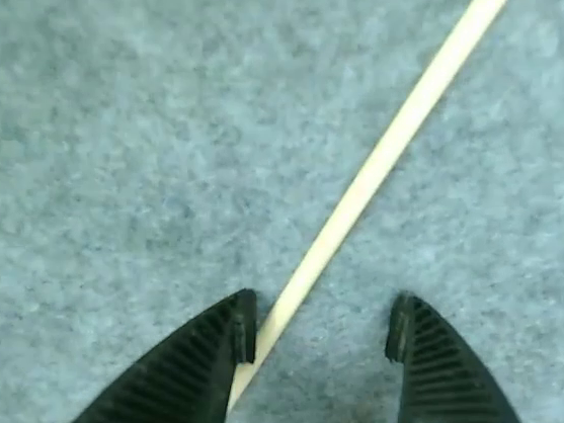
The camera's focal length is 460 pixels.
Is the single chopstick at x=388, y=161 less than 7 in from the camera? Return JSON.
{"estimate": true}
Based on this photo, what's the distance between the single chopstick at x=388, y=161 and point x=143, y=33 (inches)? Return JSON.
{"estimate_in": 2.2}
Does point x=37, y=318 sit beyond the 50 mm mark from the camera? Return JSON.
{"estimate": true}
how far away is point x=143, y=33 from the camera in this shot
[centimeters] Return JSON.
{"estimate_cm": 9.3}
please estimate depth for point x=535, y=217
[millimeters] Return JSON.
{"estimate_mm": 104}
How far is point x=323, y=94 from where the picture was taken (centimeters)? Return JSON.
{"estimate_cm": 9.6}
